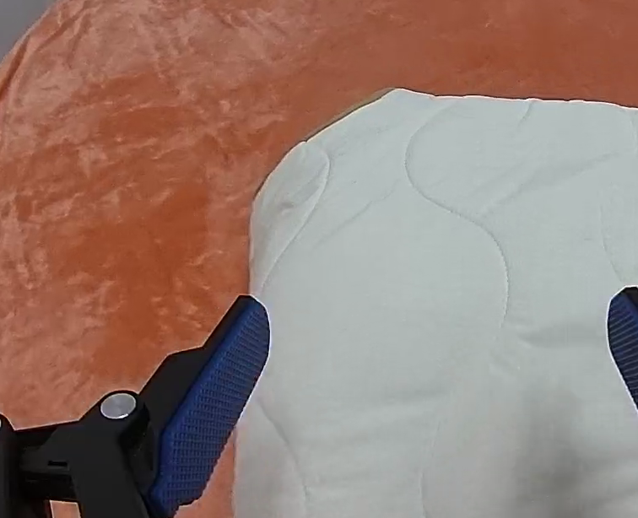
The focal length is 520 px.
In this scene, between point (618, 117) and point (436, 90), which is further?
point (436, 90)

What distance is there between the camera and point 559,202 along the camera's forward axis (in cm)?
20.6

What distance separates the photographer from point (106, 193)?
1.198ft

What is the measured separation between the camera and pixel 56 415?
0.277 m

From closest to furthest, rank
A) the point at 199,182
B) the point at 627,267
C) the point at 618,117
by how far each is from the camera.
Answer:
the point at 627,267, the point at 618,117, the point at 199,182

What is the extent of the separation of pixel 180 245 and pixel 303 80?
0.574ft

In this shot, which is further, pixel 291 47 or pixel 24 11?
pixel 24 11

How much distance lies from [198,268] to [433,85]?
0.231 meters

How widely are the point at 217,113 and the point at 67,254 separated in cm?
16.2

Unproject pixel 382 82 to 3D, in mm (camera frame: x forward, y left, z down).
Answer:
(399, -49, -141)

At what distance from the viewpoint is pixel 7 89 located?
45.0 centimetres

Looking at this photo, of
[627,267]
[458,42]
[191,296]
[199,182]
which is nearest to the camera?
[627,267]

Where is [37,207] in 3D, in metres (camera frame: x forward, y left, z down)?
(0.364, 0.222, -0.028)

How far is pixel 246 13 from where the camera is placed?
18.77 inches

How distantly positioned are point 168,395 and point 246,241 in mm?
249

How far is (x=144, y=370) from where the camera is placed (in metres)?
0.291

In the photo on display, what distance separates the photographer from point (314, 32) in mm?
446

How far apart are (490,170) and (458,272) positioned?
0.055 metres

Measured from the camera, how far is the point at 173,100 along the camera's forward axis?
16.27 inches

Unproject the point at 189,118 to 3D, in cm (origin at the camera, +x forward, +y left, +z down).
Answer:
(40.0, 10.7, -10.7)

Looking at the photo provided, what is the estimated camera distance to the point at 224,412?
9.9 centimetres

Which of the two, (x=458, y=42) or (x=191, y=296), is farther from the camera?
(x=458, y=42)

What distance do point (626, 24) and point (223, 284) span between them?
0.442 meters
